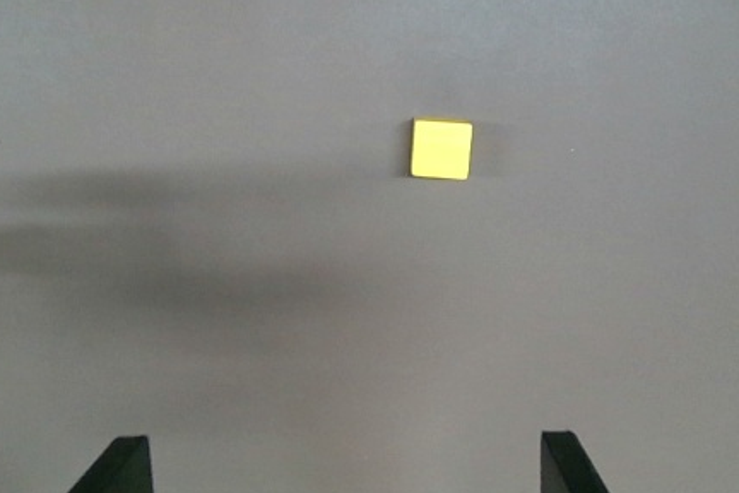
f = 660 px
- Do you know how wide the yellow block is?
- around 2 inches
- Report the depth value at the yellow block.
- around 23 inches
